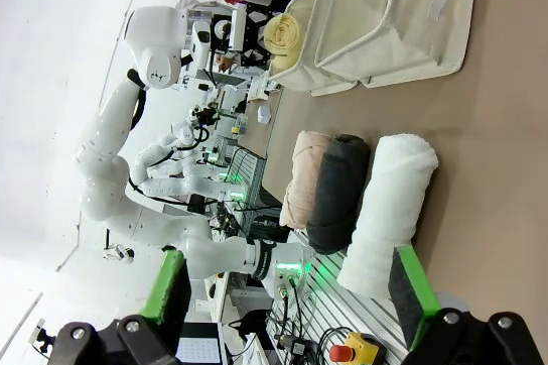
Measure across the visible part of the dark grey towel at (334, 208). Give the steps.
Actual span ~ 20.6 cm
Opposite edges: (324, 253), (351, 136)
Span in pixels = sqrt((351 - 324)**2 + (253 - 136)**2) = 120 px
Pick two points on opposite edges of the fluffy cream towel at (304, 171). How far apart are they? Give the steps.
Actual span ~ 21.0 cm
Opposite edges: (290, 227), (315, 132)
Span in pixels = sqrt((315 - 290)**2 + (227 - 132)**2) = 98 px
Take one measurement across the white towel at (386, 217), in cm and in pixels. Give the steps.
Actual span ~ 21.0 cm
Opposite edges: (361, 294), (414, 135)
Span in pixels = sqrt((414 - 361)**2 + (294 - 135)**2) = 168 px
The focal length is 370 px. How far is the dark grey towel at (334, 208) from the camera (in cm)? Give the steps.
Distance from the camera = focal length * actual span / span in pixels = 370 * 20.6 / 120 = 63.5 cm
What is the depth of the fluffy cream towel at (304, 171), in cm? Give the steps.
Distance from the camera = focal length * actual span / span in pixels = 370 * 21.0 / 98 = 79.3 cm
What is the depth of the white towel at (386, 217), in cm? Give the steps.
Distance from the camera = focal length * actual span / span in pixels = 370 * 21.0 / 168 = 46.2 cm
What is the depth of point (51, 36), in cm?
408.3
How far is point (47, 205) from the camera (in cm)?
433.9
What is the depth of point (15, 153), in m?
4.069
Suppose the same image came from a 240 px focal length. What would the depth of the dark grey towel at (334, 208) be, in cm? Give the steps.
Distance from the camera = focal length * actual span / span in pixels = 240 * 20.6 / 120 = 41.2 cm
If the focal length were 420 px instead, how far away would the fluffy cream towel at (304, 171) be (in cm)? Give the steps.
Distance from the camera = focal length * actual span / span in pixels = 420 * 21.0 / 98 = 90.0 cm
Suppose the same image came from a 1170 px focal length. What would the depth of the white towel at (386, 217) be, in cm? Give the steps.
Distance from the camera = focal length * actual span / span in pixels = 1170 * 21.0 / 168 = 146.2 cm
